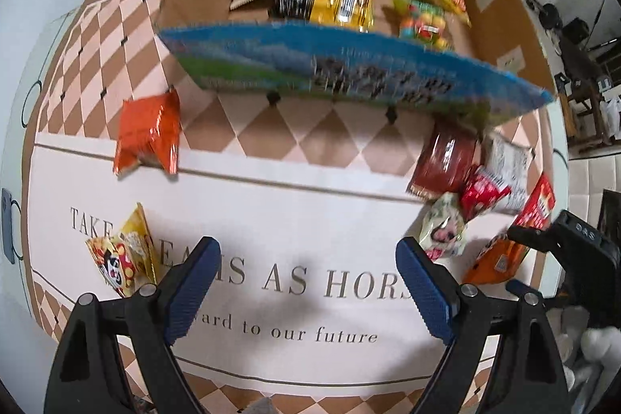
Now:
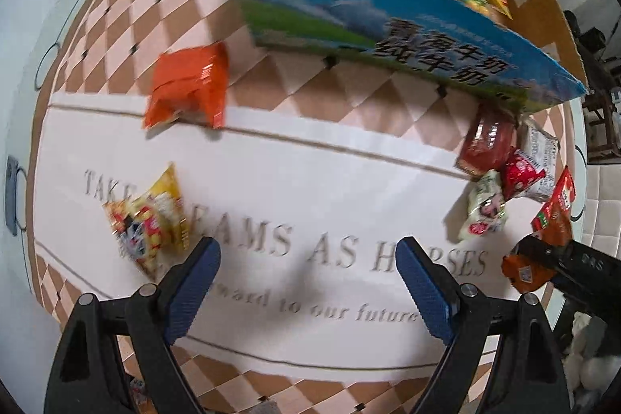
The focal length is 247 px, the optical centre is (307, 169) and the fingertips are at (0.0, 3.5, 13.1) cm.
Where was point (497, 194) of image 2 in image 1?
[452, 218]
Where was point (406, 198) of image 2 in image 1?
[355, 228]
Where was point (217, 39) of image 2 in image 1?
[170, 84]
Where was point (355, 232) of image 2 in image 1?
[303, 262]
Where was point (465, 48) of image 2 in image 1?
[401, 74]
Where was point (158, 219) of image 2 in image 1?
[130, 254]
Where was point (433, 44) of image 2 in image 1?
[366, 75]
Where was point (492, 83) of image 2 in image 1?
[443, 103]
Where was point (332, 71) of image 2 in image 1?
[275, 107]
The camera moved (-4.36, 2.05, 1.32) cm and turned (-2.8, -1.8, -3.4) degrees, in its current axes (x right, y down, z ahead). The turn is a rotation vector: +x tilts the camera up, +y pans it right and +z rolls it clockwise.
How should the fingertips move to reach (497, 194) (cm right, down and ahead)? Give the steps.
Same point in image 1: (452, 218)
Lens distortion: too large to triangulate
Depth ≈ 19.2 cm
Right of the camera ≈ 19.1 cm
Down from the camera ≈ 2.5 cm
Offset = (right, down, depth) − fingertips = (19.1, 2.5, 19.2) − (0.0, 3.5, 13.1) = (19.1, -1.0, 6.1) cm
Between the fingers? no
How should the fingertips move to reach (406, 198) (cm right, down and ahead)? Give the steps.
Same point in image 1: (355, 228)
Lens distortion: too large to triangulate
Depth ≈ 21.5 cm
Right of the camera ≈ 9.2 cm
Down from the camera ≈ 2.7 cm
Offset = (right, down, depth) − fingertips = (9.2, 2.7, 21.5) − (0.0, 3.5, 13.1) = (9.2, -0.8, 8.4) cm
Between the fingers? no
